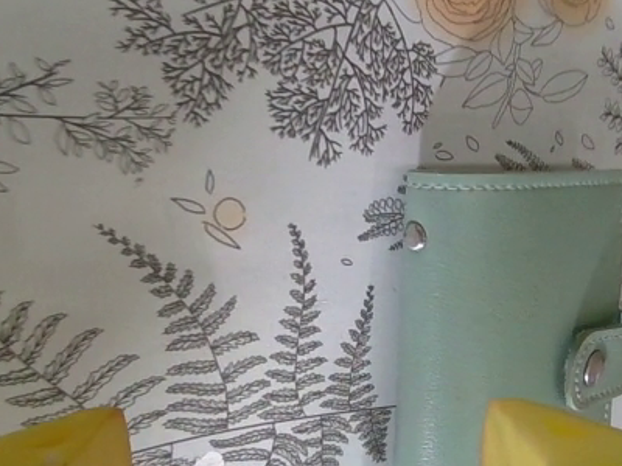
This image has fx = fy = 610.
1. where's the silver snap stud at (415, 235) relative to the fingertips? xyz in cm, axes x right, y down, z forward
[2.7, -2.9, 5.1]
